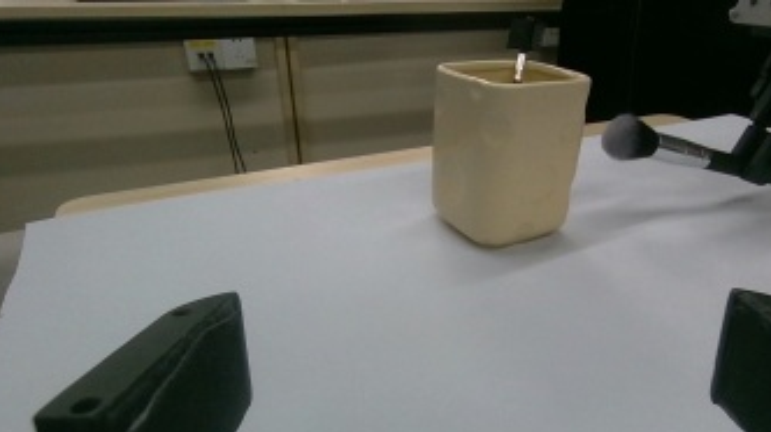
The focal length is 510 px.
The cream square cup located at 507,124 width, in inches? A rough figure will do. 4 inches
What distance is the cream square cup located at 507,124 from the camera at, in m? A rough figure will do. 0.30 meters
